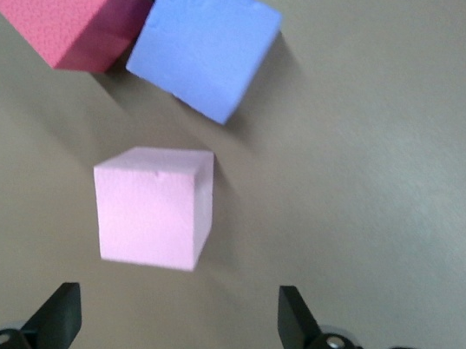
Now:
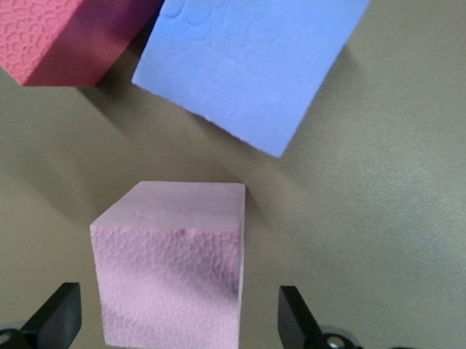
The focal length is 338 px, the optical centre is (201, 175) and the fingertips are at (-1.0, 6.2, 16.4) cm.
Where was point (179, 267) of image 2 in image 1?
[154, 200]
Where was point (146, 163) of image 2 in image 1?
[140, 134]
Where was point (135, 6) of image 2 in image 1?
[134, 17]
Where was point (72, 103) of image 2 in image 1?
[87, 85]
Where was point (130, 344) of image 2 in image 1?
[118, 257]
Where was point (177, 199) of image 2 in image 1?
[159, 157]
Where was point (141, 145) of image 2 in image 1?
[137, 120]
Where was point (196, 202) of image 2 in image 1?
[172, 160]
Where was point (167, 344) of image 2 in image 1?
[144, 257]
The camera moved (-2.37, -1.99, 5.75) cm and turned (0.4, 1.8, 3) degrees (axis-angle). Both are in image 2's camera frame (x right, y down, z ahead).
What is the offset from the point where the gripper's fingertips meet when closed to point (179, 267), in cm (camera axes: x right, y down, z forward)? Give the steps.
Same point in image 1: (154, 200)
Lens distortion: small
Without the rotation = (154, 200) rotated by (-0.4, -1.8, -3) degrees = (145, 205)
Disparity in y = 205 − 267 = -62 px
Pixels from centre = 205 − 175 = 30 px
Depth = (focal length × move down − pixels from centre × move ahead) / disparity = (338 × (-1.99) − 30 × 5.75) / (-62) = (-672.62 − 172.5) / (-62) = -845.12 / (-62) = 13.6 cm
Right of the camera = (x − centre x) × depth / focal length = (179 − 201) × 13.6 / 338 = -0.9 cm
Down from the camera = (y − centre y) × depth / focal length = (267 − 175) × 13.6 / 338 = 3.7 cm
From the fingertips = (right, down, depth) − fingertips = (-0.9, 3.7, 13.6) − (-1.0, 6.2, 16.4) = (0.1, -2.5, -2.8) cm
Is that point where the fingertips would close? no
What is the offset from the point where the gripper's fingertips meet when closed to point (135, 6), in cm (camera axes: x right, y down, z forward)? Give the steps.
Same point in image 1: (134, 17)
Lens distortion: small
Without the rotation = (134, 17) rotated by (-0.4, -1.8, -3) degrees = (115, 23)
Disparity in x = 115 − 135 = -20 px
Pixels from centre = 115 − 201 = -86 px
Depth = (focal length × move right − pixels from centre × move ahead) / disparity = (338 × (-2.37) − (-86) × 5.75) / (-20) = (-801.06 − (-494.5)) / (-20) = -306.56 / (-20) = 15.3 cm
Right of the camera = (x − centre x) × depth / focal length = (135 − 201) × 15.3 / 338 = -3.0 cm
Down from the camera = (y − centre y) × depth / focal length = (6 − 175) × 15.3 / 338 = -7.7 cm
From the fingertips = (right, down, depth) − fingertips = (-3.0, -7.7, 15.3) − (-1.0, 6.2, 16.4) = (-2.0, -13.9, -1.1) cm
Is that point where the fingertips would close? no
